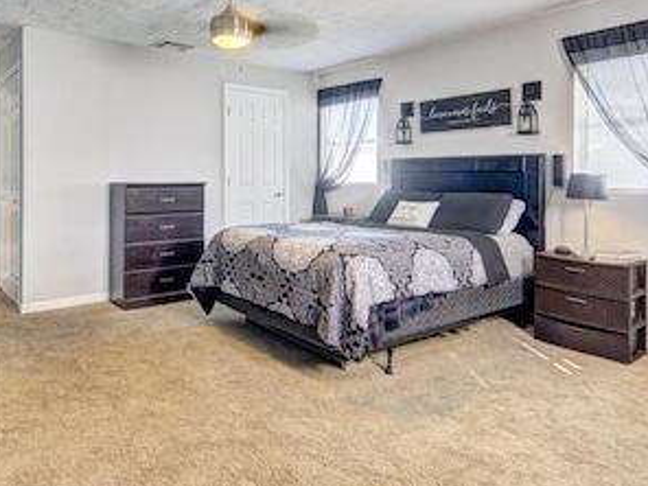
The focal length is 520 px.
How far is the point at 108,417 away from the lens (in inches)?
103

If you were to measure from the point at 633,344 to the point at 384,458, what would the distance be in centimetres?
211

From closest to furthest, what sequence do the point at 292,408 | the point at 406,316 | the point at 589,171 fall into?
the point at 292,408
the point at 406,316
the point at 589,171

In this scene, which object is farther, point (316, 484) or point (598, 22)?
point (598, 22)

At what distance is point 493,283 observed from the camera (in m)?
3.75

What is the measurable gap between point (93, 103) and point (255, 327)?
2.56 meters

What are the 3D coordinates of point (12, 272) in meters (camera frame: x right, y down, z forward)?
(-2.94, 0.24, 4.88)

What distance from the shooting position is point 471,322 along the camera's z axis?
4.05 meters

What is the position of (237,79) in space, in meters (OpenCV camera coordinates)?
(-0.98, -1.86, 5.60)

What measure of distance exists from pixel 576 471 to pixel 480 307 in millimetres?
1637

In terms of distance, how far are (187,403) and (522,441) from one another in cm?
158

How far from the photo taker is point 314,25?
4177 mm

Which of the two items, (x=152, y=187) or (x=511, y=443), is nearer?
(x=511, y=443)

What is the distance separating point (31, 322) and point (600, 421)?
3893 millimetres

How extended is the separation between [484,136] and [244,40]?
7.85ft

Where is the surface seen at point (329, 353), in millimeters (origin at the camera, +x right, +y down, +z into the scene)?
(19, 611, 3217)

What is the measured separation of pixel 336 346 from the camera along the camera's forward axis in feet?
9.81

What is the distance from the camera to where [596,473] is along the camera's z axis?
2.25 meters

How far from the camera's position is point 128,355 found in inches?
136

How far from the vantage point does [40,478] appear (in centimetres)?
212

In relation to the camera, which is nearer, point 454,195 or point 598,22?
point 598,22

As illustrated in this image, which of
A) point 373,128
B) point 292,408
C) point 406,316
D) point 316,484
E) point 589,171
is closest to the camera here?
point 316,484

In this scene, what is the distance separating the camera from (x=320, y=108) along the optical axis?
246 inches
